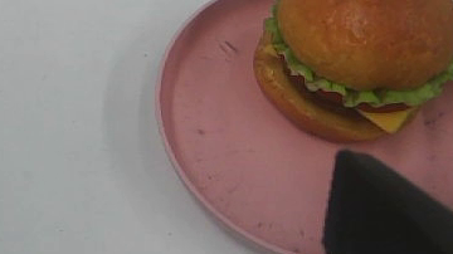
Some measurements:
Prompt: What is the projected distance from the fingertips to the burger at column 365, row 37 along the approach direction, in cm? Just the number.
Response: 21.8

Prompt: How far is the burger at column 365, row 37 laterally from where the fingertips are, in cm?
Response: right by 12.5

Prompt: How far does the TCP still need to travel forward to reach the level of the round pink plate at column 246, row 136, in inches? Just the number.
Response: 9.8

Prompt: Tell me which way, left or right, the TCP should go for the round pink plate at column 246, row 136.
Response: right

